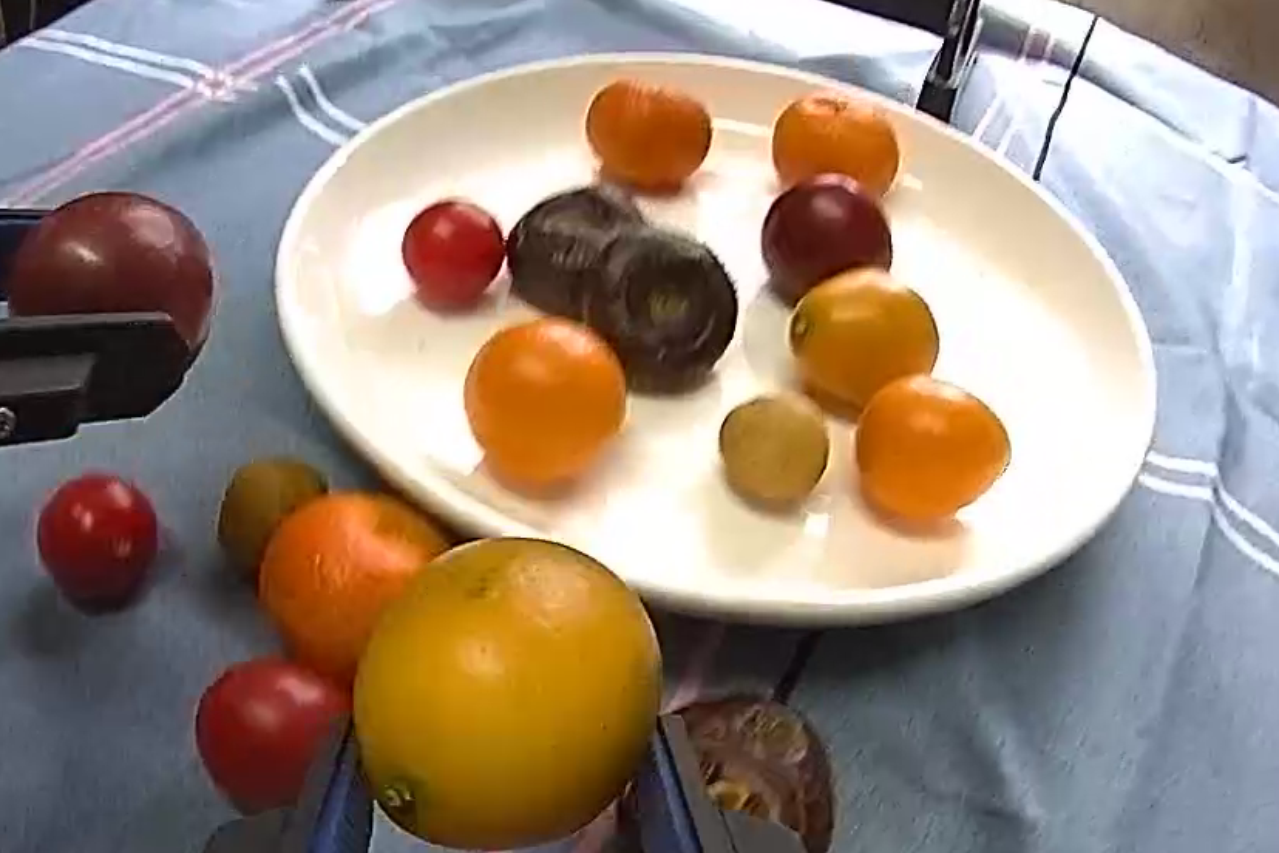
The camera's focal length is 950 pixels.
Operator: Jaw opening for the yellow-orange citrus seen at x=504, y=688? Give it in centimetres.
Robot: 3.6
Operator: Out of the yellow-orange citrus seen at x=504, y=688 and the brown wrinkled fruit seen at x=759, y=765, which one is the farther away?
Robot: brown wrinkled fruit
Operator: depth of the tangerine seen at x=334, y=572
Give it in centimetres.
Robot: 18.5
Operator: I want to know how far the small greenish fruit seen at x=268, y=506 is from the camera. Give it in centimetres.
Robot: 21.0
